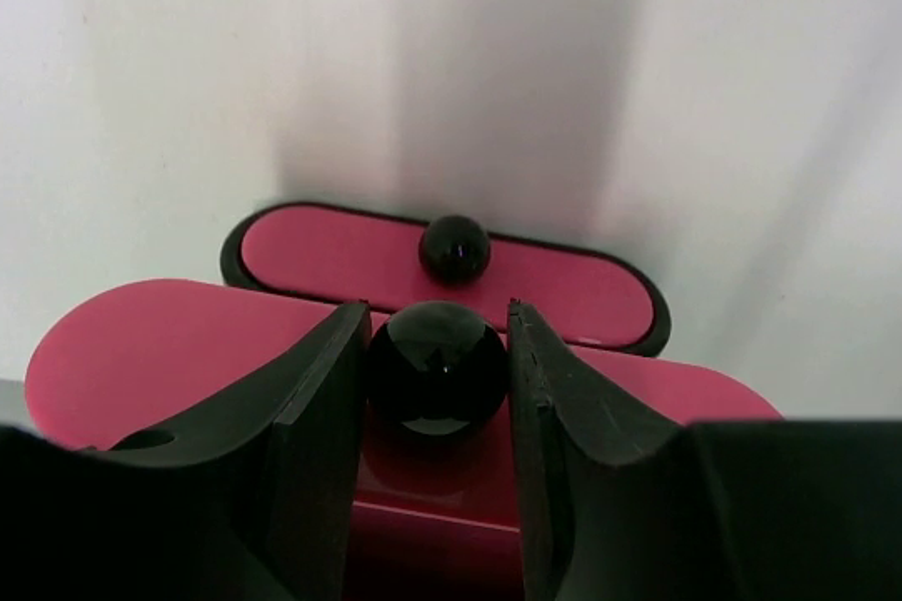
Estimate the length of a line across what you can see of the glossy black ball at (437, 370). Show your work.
Actual size ~ 2.9 cm
Endpoints: (437, 301), (437, 436)
Apparent size = 436 - 301 = 135 px
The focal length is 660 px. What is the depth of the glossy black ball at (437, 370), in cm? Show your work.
Depth = focal length * actual size / apparent size = 660 * 2.9 / 135 = 14.2 cm
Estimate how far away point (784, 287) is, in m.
0.316
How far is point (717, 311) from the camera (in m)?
0.332
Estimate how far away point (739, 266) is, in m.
0.310
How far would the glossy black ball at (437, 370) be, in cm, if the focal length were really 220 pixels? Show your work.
Depth = focal length * actual size / apparent size = 220 * 2.9 / 135 = 4.7 cm
